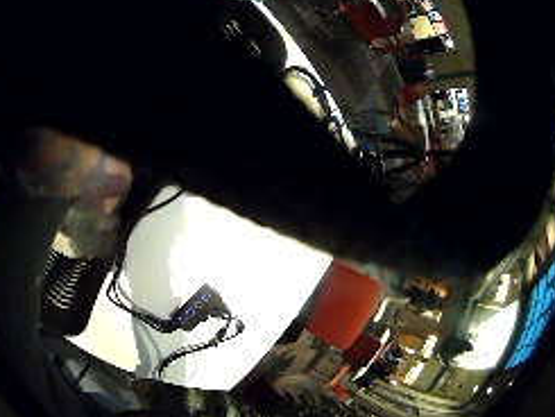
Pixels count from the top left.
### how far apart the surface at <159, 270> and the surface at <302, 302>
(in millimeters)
About 341 millimeters

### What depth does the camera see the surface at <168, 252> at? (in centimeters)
About 22.6 centimeters

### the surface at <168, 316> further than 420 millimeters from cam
No

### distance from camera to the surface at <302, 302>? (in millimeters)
About 410 millimeters

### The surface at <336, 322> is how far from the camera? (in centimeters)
About 66.2 centimeters

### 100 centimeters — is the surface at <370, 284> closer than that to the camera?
Yes

